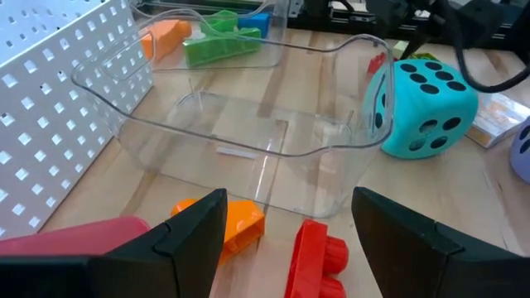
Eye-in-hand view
Prompt: How far is the teal die in front of your fingers, counting only the gripper's forward direction? Report lengths in mm. A rough figure will do. Digits only.
Response: 150

Prompt: how far sideways is the white perforated basket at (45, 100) from the tool tip
Report lengths in mm. A rough figure will do. Digits only. Positive means right.
Response: -198

Prompt: Approach-axis distance from fingertips to the white perforated basket, please. Report lengths in mm. A rough figure will do. Digits only.
Response: 127

Prompt: The teal die is on the left or the right of the end effector?
Response: right

Prompt: Up or down, and how much, to bring the fingers in line with the white perforated basket in the wrist camera picture? Report lengths in mm. A rough figure will do. Digits only. Positive means down.
Response: -20

Prompt: I'm the arm. In my wrist camera, how far is the teal die above or below where I'm pointing? Report lengths in mm. A rough figure will do. Digits only. Positive means down.
Response: -18

